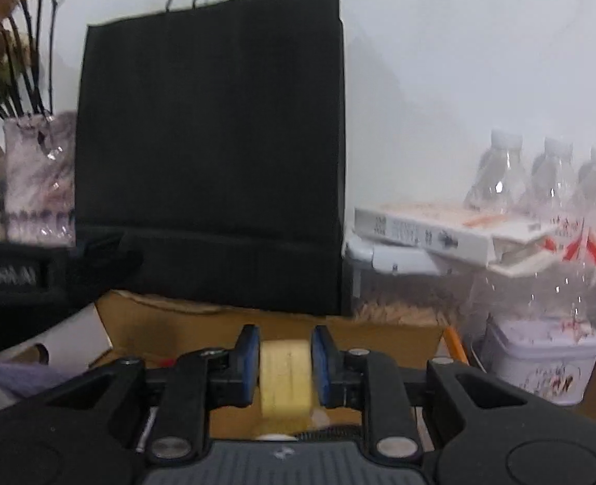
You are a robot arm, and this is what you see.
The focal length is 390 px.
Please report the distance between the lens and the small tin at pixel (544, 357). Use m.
Close to 0.254 meters.
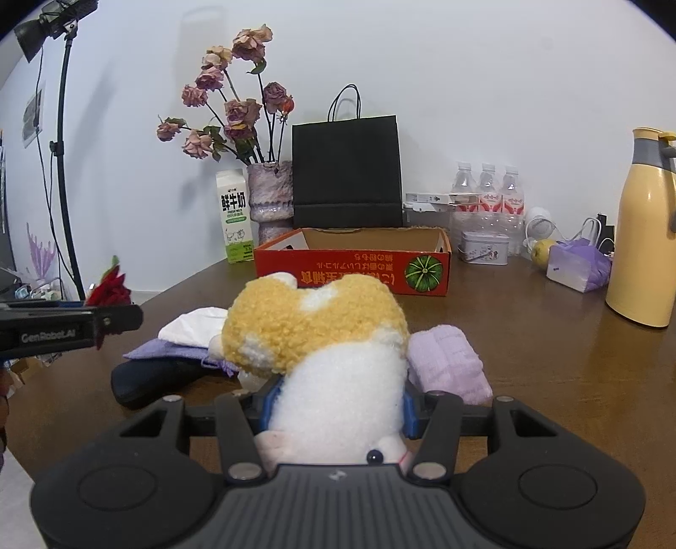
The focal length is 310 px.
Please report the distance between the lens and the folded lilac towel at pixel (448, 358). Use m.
Close to 0.234 meters.
